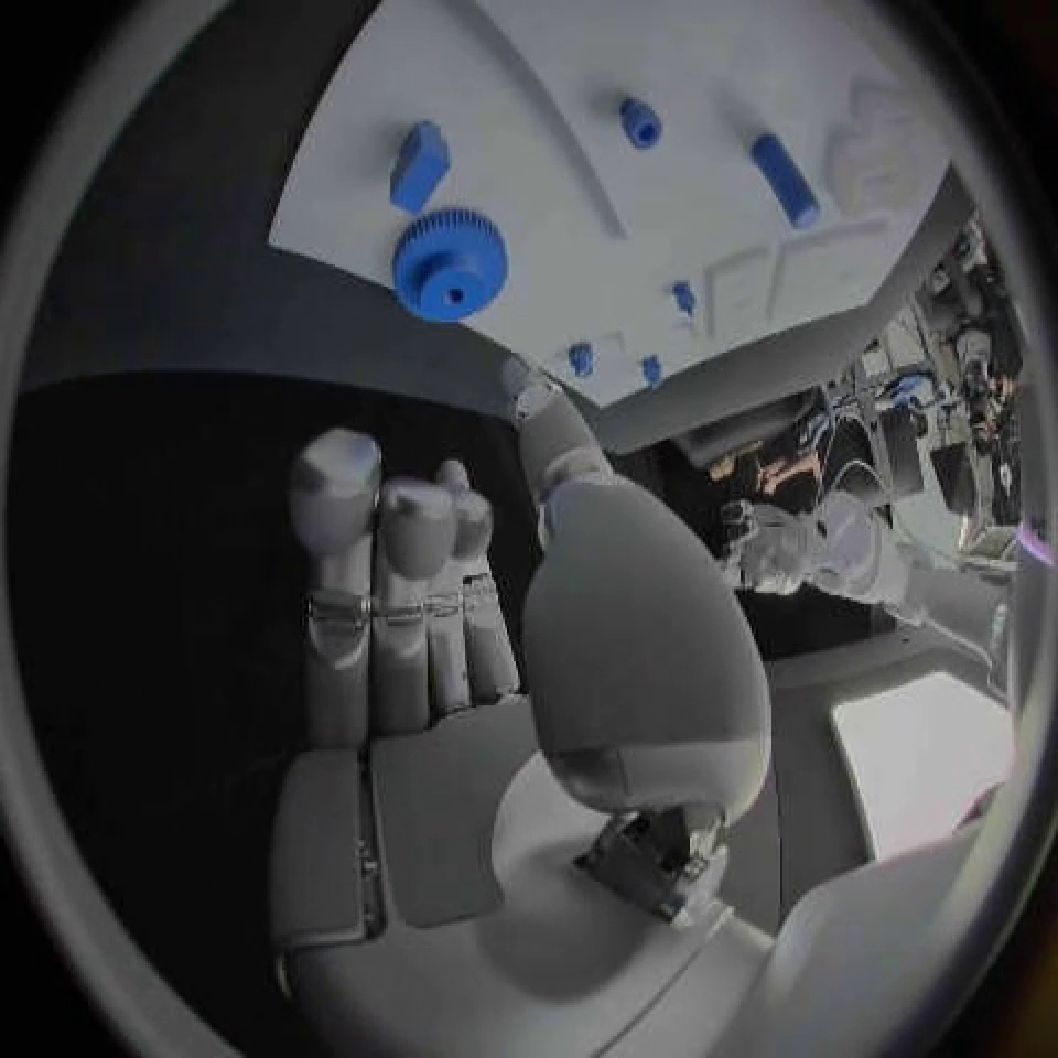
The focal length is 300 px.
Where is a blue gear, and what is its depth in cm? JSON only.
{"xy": [450, 265], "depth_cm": 11.6}
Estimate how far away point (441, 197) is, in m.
0.099
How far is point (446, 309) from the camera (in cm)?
14.1
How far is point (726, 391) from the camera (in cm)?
44.3
